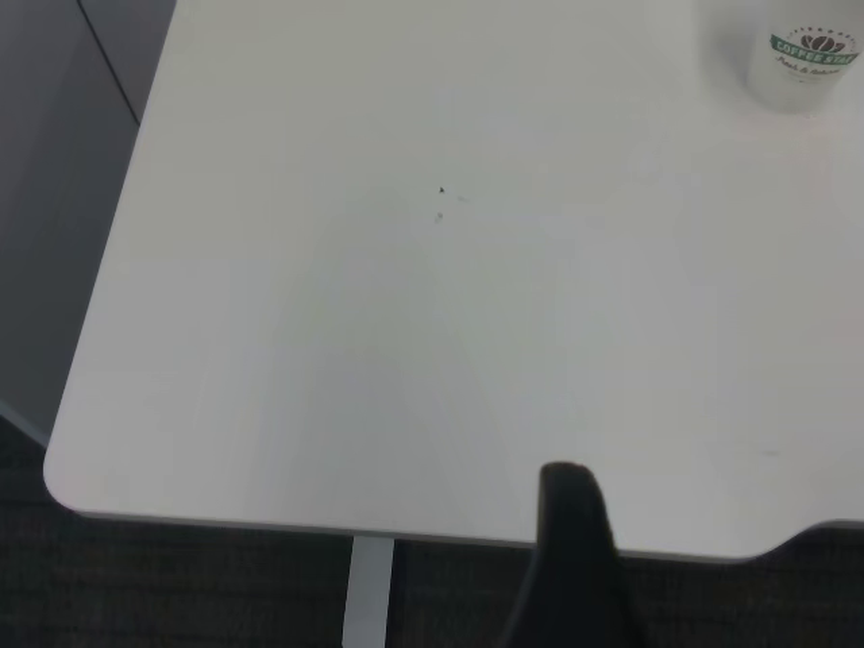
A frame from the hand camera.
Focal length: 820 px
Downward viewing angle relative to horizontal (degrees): 63
